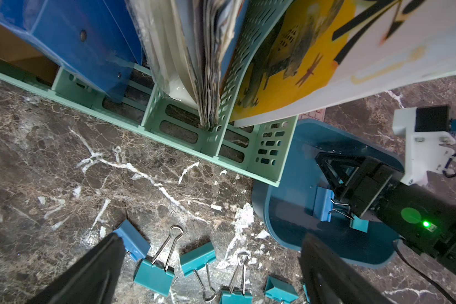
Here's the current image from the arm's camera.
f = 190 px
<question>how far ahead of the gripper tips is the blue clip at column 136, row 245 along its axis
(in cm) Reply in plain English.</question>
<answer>Along the gripper's pointing direction, the blue clip at column 136, row 245 lies ahead of the fingertips by 9.3cm.</answer>
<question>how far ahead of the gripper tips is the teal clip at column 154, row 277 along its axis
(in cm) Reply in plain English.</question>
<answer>Along the gripper's pointing direction, the teal clip at column 154, row 277 lies ahead of the fingertips by 8.3cm.</answer>
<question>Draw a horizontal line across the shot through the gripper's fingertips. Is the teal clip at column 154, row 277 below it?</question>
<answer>Yes.</answer>
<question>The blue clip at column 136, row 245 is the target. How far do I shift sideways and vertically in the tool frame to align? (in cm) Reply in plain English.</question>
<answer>The in-plane displacement from the gripper axis to the blue clip at column 136, row 245 amounts to 9.6cm left and 13.7cm down.</answer>
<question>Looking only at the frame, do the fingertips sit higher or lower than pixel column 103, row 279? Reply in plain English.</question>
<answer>The fingertips are higher in the frame.</answer>
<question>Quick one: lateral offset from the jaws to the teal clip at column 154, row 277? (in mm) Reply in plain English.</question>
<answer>Laterally, the teal clip at column 154, row 277 lies away from the gripper tips by 75mm left.</answer>
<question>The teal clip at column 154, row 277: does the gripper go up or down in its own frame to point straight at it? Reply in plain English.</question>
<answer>For pointing at the teal clip at column 154, row 277, the required vertical shift in the gripper's own frame is down.</answer>
